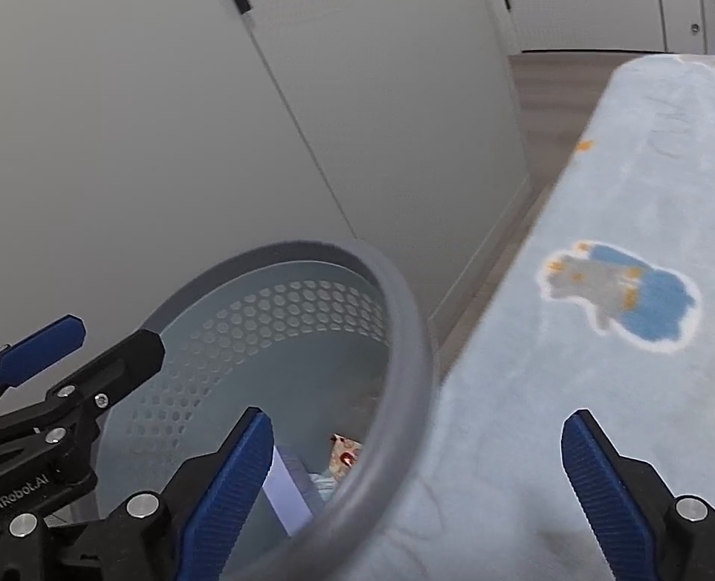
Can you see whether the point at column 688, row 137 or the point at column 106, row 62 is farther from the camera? That's the point at column 106, row 62.
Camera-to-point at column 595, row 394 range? I'd say 173 mm.
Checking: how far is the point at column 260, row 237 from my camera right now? Roughly 512 mm.
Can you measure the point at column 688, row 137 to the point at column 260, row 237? approx 437 mm
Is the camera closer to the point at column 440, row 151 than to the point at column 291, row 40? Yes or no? No
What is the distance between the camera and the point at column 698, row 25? 1068 mm or so.
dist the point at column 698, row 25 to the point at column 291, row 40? It's about 1532 mm.
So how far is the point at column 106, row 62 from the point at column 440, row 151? roughly 530 mm
